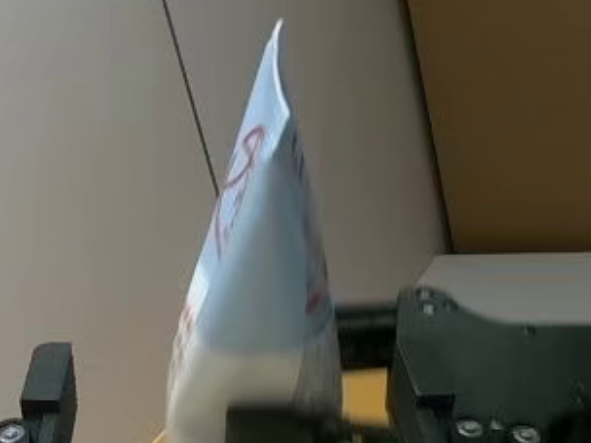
I need to know which of the spot at pixel [418, 315] and the spot at pixel [584, 197] is farther from the camera.
=> the spot at pixel [584, 197]
Depth estimate for the spot at pixel [329, 206], please.
=> 775 millimetres
Range to the spot at pixel [312, 290]?
=> 186 millimetres
